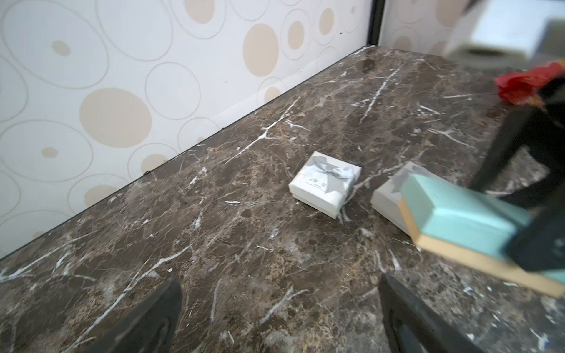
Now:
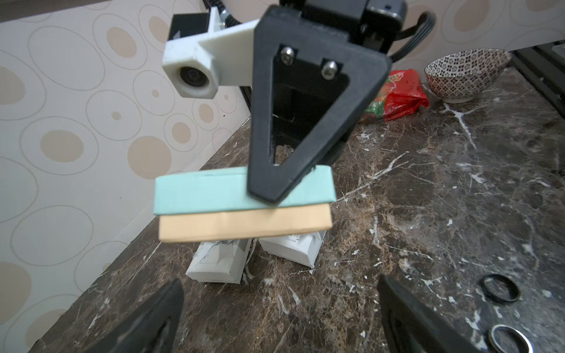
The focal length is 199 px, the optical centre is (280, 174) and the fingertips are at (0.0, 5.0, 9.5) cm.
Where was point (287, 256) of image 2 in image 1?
[396, 220]
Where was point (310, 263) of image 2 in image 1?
[419, 239]
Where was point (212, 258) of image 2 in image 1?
[321, 185]
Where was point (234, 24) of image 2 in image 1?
out of view
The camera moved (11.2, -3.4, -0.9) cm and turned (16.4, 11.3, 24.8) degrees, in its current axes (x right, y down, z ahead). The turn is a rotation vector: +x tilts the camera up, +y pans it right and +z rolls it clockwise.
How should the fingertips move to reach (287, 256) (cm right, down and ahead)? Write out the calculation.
Same point in image 1: (396, 220)
Lens distortion: small
Corrected for the turn = (396, 220) rotated by (-16.4, -11.3, -24.8) degrees = (375, 230)
Shift in x = 375 - 287 = 88 px
Pixels from centre = 375 - 280 = 95 px
Depth = (focal length · move right - pixels from centre · move ahead) / shift = (199 · 11.2 - 95 · (-0.9)) / 88 = (2228.8 - (-85.5)) / 88 = 2314.3 / 88 = 26.3 cm
Right of the camera ≈ 0.9 cm
Down from the camera ≈ 10.1 cm
Offset = (right, down, depth) - fingertips = (0.9, 10.1, 26.3) - (0.0, 5.0, 9.5) = (0.9, 5.1, 16.8) cm
Is that point where the fingertips would close? no
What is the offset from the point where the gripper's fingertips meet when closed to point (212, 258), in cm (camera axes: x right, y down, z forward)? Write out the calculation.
Same point in image 1: (321, 185)
Lens distortion: small
Corrected for the turn = (321, 185) rotated by (-16.4, -11.3, -24.8) degrees = (296, 231)
Shift in x = 296 - 212 = 84 px
Pixels from centre = 296 - 280 = 16 px
Depth = (focal length · move right - pixels from centre · move ahead) / shift = (199 · 11.2 - 16 · (-0.9)) / 84 = (2228.8 - (-14.4)) / 84 = 2243.2 / 84 = 26.7 cm
Right of the camera ≈ -9.2 cm
Down from the camera ≈ 10.6 cm
Offset = (right, down, depth) - fingertips = (-9.2, 10.6, 26.7) - (0.0, 5.0, 9.5) = (-9.2, 5.6, 17.2) cm
Is that point where the fingertips would close? no
